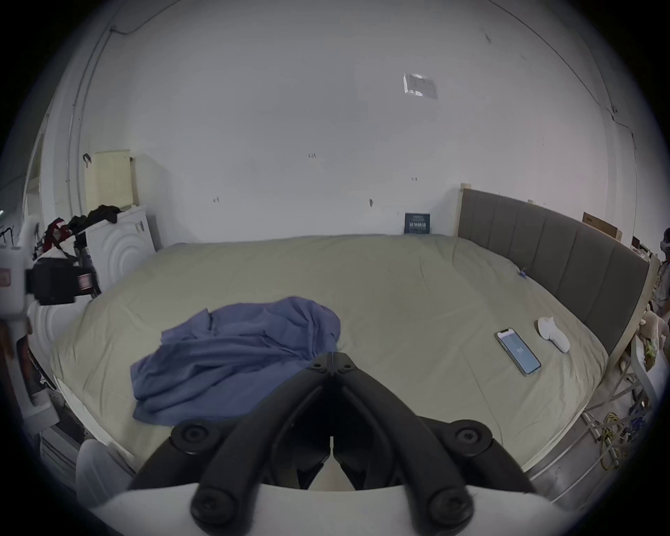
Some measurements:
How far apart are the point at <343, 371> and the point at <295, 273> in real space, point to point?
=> 63 centimetres
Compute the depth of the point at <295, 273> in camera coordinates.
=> 69 centimetres
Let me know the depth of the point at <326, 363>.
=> 9 centimetres
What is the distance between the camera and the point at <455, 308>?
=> 47 centimetres
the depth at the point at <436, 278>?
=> 62 centimetres
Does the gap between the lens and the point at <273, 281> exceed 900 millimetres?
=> No
